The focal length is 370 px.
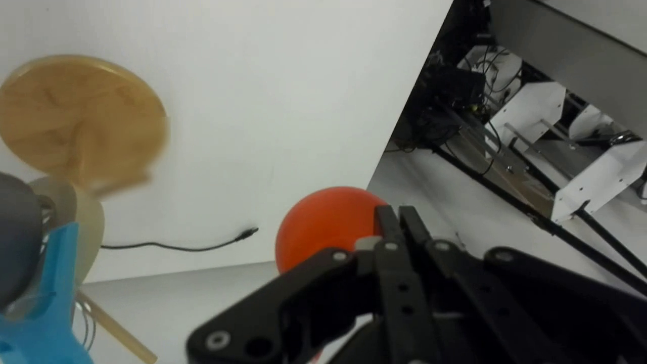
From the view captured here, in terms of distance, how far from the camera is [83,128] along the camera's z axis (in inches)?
16.24

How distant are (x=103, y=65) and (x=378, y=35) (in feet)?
1.032

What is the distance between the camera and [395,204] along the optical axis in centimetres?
104.6

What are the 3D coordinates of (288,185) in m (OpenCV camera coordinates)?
(-0.059, 0.005, 0.602)

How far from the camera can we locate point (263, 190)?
23.27 inches

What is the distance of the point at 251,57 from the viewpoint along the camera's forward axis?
43.6cm

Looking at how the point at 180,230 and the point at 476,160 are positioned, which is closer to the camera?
the point at 180,230

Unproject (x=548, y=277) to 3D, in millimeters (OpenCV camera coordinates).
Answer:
(65, 28, 108)

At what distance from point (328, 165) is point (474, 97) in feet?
1.936

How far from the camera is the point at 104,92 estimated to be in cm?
39.7

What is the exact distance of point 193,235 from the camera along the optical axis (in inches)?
24.02

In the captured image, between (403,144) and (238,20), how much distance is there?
0.783 m

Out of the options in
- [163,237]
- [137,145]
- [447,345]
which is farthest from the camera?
[163,237]

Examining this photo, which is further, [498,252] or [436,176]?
[436,176]

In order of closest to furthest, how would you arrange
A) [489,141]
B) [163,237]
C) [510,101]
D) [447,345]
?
[447,345] → [163,237] → [489,141] → [510,101]

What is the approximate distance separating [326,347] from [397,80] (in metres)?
0.462

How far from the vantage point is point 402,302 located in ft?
0.303

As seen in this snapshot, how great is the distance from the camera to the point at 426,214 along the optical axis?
1038mm

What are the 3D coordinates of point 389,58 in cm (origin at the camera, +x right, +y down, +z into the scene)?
(8.7, -16.7, 49.6)

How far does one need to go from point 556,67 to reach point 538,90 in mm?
130

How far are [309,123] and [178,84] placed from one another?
18.0 centimetres

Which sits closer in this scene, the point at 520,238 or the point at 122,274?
the point at 122,274

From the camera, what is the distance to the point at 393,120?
1.891 feet
